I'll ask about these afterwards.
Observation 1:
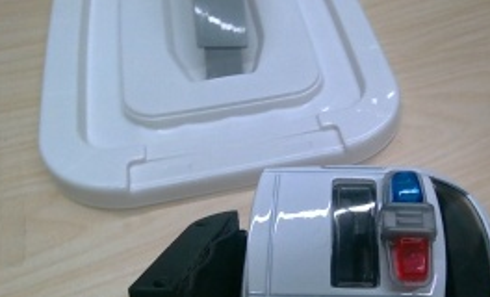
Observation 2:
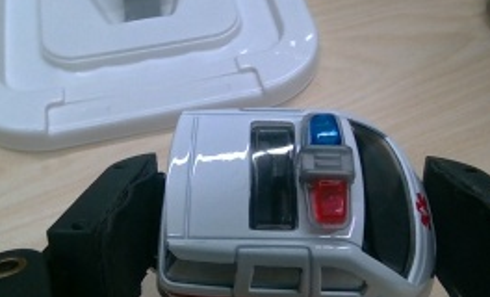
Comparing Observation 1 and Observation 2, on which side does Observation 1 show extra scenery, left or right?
left
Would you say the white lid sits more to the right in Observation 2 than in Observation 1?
no
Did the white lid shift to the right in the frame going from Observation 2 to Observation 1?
yes
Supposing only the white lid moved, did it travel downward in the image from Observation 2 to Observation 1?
yes
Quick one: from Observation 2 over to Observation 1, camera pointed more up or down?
up
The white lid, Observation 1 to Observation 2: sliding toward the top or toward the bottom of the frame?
toward the top
